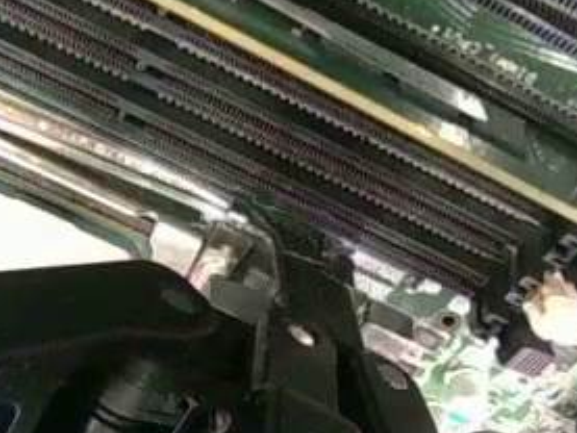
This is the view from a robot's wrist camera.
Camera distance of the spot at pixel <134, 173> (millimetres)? 151
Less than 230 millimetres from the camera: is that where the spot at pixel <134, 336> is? Yes
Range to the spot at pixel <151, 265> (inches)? 4.6
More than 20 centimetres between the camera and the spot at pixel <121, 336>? No
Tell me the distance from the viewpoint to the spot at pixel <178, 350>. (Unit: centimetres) 10.5
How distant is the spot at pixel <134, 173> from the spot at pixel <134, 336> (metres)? 0.058
